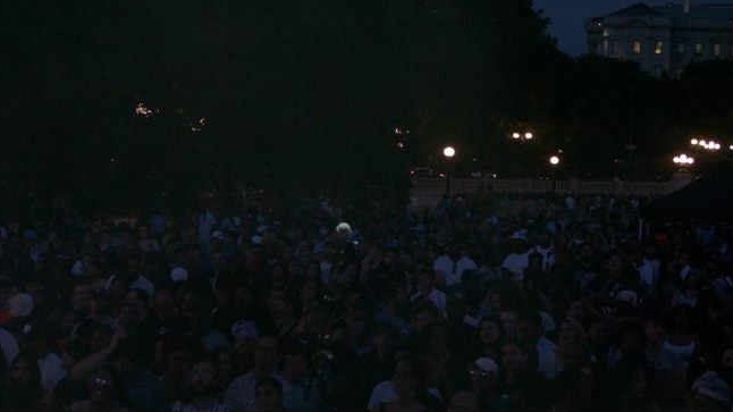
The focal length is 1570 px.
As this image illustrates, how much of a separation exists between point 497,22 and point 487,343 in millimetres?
56911

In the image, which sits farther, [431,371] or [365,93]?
[365,93]

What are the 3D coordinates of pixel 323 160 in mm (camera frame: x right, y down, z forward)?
(-1055, -1124, 38689)

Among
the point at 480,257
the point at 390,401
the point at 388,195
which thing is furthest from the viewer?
the point at 388,195

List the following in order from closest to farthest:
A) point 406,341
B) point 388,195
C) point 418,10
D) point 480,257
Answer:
point 406,341, point 480,257, point 388,195, point 418,10

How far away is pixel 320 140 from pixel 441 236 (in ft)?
47.7

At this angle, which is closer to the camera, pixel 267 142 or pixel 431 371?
pixel 431 371

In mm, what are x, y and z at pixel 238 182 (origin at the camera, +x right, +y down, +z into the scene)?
(-3171, -593, 38805)

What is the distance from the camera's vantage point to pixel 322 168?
3882cm

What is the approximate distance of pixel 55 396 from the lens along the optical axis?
9.20 meters

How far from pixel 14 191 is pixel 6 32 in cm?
277

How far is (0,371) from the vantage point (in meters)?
9.45

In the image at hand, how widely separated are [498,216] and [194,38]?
25.9 feet

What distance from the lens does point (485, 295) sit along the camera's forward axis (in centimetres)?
1460

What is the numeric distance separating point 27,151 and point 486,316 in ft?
51.8

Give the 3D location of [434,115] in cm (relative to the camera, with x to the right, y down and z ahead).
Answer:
(261, -352, 6067)

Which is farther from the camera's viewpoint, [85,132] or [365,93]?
[365,93]

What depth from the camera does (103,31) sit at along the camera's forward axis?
30.2m

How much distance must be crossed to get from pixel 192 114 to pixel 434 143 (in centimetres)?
2909

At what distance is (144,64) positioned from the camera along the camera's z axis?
31.5m

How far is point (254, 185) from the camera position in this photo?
38.5 m

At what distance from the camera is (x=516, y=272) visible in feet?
57.8

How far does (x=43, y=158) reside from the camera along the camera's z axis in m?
27.7
